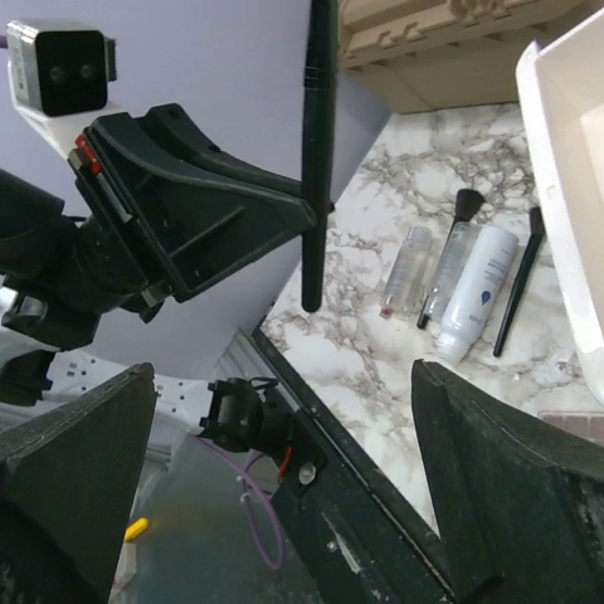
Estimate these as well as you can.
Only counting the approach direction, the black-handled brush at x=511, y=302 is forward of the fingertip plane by 0.261 metres.
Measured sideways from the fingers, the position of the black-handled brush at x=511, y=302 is 0.229 metres to the right.
